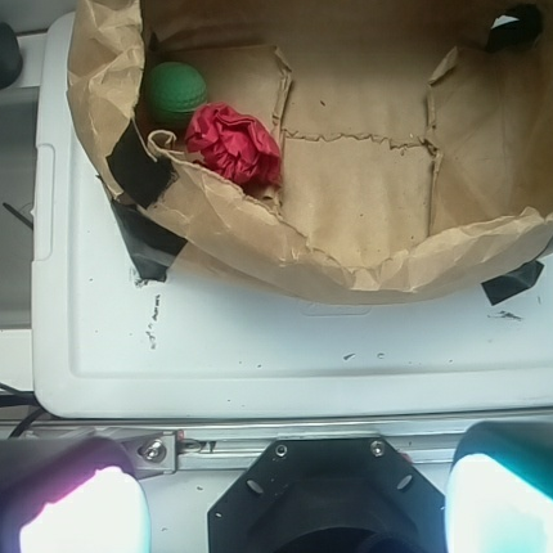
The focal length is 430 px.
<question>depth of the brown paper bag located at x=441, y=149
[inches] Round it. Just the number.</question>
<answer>12</answer>
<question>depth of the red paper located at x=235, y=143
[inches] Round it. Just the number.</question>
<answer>10</answer>
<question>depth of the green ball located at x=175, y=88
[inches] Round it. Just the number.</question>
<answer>10</answer>
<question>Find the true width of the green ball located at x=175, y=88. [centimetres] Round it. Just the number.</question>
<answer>4</answer>
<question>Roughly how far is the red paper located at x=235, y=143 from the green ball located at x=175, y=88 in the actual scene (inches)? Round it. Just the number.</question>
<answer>2</answer>
